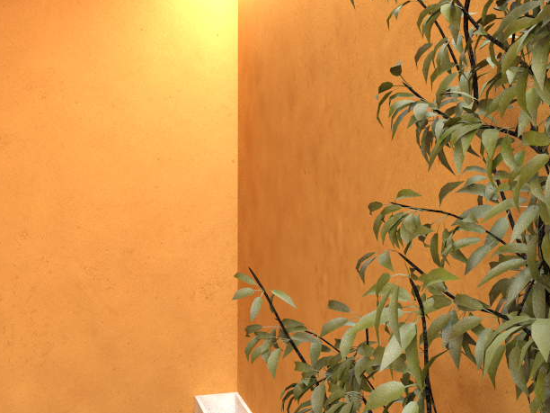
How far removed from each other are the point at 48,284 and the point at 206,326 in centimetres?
91

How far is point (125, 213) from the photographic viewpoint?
4.50 meters

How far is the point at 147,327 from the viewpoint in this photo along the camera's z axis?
4.58 m

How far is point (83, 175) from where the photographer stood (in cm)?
442

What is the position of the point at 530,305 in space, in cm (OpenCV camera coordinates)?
(41, 16, 128)

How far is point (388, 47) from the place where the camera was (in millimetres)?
2456

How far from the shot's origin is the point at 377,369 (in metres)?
1.48

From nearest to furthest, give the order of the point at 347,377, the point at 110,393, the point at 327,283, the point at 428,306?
the point at 428,306 → the point at 347,377 → the point at 327,283 → the point at 110,393

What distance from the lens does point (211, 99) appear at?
4.57 m

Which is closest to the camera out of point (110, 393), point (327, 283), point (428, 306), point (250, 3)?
point (428, 306)

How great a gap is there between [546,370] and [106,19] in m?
3.77

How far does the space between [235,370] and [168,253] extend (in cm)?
80

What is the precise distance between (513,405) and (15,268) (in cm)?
321

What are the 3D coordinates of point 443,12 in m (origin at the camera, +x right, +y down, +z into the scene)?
(0.26, -0.30, 1.23)

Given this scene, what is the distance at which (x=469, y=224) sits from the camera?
1.50 meters

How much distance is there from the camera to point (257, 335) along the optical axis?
1.90 m

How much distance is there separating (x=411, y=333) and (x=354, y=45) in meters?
1.82

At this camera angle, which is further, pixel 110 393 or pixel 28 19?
pixel 110 393

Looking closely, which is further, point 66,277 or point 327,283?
point 66,277

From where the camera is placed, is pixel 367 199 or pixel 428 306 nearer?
pixel 428 306

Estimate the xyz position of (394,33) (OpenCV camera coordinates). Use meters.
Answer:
(0.37, -0.53, 2.41)

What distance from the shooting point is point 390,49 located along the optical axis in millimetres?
2444

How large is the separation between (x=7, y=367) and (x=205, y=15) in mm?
2212
